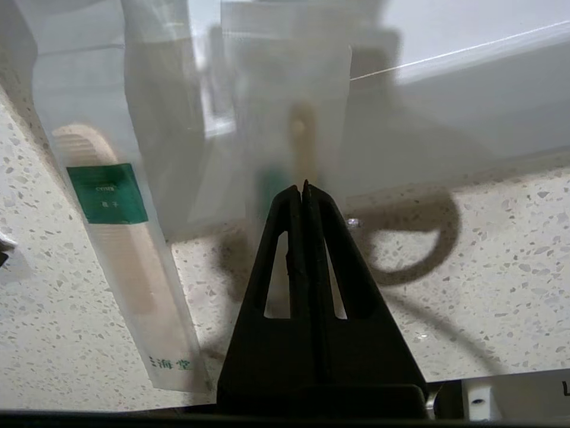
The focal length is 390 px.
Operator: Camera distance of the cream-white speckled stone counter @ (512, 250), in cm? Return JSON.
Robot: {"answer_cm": 17.1}
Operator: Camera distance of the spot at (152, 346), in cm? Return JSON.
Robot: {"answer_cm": 21.2}
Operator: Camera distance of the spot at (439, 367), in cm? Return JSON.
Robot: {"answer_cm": 21.9}
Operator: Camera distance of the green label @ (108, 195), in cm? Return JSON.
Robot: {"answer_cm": 16.0}
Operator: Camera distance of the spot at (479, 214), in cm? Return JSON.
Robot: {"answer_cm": 16.2}
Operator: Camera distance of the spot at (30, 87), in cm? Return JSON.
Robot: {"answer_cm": 14.8}
